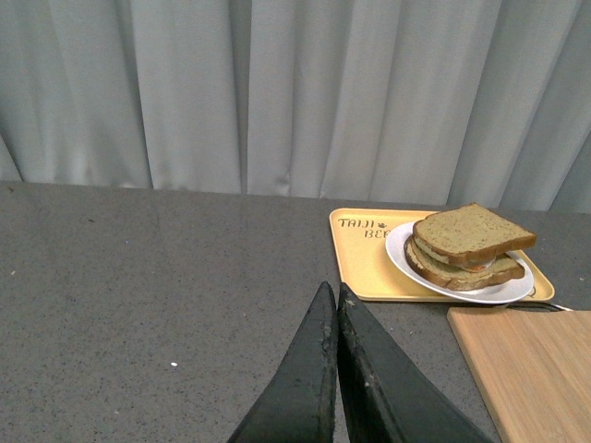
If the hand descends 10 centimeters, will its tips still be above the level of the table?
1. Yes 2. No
1. Yes
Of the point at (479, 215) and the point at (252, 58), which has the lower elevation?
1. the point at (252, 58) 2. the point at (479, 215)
2. the point at (479, 215)
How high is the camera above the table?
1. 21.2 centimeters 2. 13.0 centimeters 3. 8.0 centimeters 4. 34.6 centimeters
4. 34.6 centimeters
